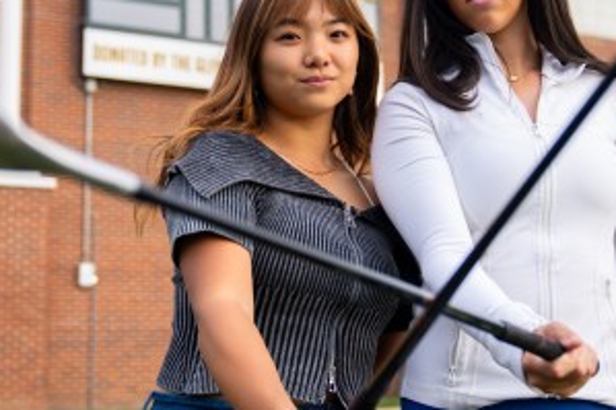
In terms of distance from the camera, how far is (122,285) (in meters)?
13.6

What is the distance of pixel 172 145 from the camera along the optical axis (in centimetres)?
193

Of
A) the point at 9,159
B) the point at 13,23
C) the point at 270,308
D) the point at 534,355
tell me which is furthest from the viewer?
the point at 13,23

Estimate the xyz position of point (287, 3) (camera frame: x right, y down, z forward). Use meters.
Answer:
(-0.03, -0.34, 1.91)

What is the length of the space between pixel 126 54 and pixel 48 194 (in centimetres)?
197

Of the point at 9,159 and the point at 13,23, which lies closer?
the point at 9,159

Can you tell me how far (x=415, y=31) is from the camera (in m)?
2.06

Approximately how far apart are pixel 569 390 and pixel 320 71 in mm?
713

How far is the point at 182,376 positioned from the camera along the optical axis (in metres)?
1.85

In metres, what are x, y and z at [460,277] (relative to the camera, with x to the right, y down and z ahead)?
(0.15, 0.07, 1.17)

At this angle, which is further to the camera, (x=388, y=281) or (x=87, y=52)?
(x=87, y=52)

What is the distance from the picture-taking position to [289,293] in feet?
6.05

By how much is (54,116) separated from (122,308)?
237 centimetres

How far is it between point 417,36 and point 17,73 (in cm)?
1147

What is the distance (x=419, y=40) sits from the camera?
80.9 inches

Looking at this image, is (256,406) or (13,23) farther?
(13,23)

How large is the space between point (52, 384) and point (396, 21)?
668 centimetres

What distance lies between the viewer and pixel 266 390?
5.21ft

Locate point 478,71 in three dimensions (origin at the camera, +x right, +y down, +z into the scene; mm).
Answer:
(297, -233, 2000)

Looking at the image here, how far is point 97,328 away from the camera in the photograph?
43.9 ft

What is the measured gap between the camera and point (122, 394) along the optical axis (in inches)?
532

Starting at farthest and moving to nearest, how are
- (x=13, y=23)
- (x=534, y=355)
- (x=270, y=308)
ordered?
(x=13, y=23) → (x=270, y=308) → (x=534, y=355)

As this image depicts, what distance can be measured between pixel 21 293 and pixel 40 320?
36 cm
